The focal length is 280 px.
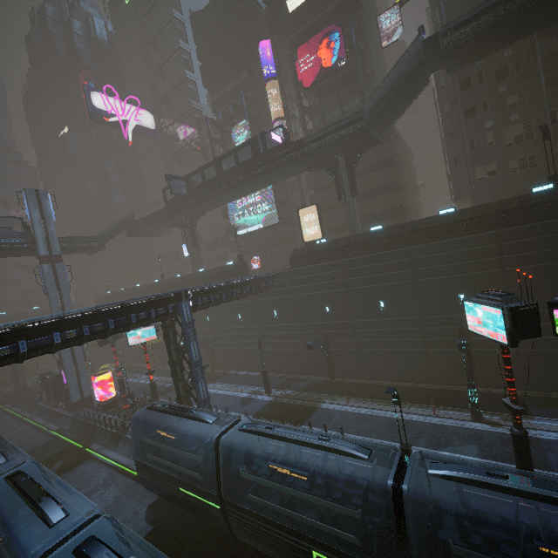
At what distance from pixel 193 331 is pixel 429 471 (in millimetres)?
16856

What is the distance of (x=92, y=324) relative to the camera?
15883 millimetres

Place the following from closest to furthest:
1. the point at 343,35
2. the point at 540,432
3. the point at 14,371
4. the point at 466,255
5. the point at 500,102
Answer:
the point at 540,432 < the point at 466,255 < the point at 500,102 < the point at 343,35 < the point at 14,371

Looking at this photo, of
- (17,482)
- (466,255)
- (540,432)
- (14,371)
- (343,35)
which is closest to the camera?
(17,482)

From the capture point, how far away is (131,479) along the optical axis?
822 inches

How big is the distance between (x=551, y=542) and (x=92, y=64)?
10513cm

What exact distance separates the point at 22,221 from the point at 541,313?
169 ft

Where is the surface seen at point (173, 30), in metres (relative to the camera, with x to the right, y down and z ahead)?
(-21.54, -50.60, 56.72)

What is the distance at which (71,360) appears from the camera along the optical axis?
3397 cm

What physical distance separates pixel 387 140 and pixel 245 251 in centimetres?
2732

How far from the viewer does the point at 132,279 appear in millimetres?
75062

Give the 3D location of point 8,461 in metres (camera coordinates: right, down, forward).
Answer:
(-14.26, 9.62, 14.70)

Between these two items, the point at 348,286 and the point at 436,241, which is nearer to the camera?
the point at 436,241

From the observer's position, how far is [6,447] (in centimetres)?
3016

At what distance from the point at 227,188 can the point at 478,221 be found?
87.1 feet

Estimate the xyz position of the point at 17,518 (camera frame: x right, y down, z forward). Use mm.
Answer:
(-11012, 10059, 11727)

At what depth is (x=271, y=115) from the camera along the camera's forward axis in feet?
135

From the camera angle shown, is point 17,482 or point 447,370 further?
point 447,370

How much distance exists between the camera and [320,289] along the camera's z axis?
1126 inches

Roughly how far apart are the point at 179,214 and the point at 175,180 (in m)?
6.58

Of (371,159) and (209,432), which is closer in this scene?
(209,432)

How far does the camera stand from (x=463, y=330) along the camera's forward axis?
21.1 metres

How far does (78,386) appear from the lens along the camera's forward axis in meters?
34.3
